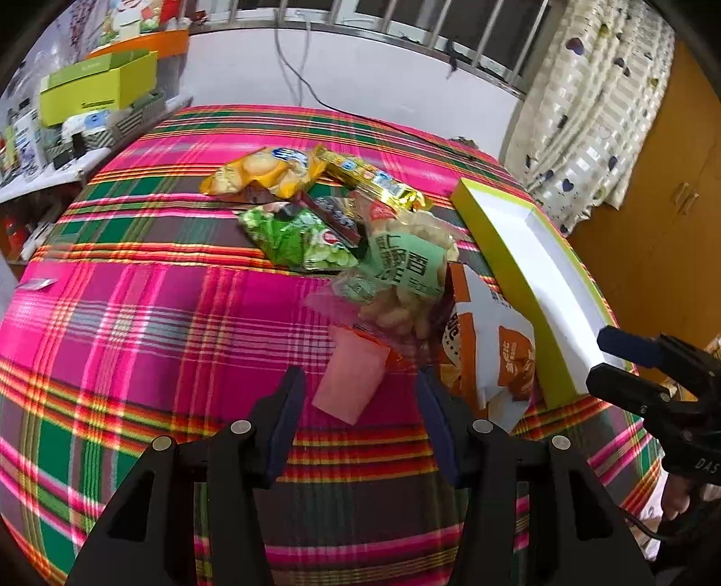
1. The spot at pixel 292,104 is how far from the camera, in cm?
About 62.4 cm.
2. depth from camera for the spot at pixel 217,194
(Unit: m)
About 0.188 m.
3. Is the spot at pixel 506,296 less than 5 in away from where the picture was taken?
No.
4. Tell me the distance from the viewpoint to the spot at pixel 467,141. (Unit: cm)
About 67.6 cm.
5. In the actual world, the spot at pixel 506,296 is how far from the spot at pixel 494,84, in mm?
About 786 mm.
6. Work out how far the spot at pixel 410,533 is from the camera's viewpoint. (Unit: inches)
About 4.3 in.
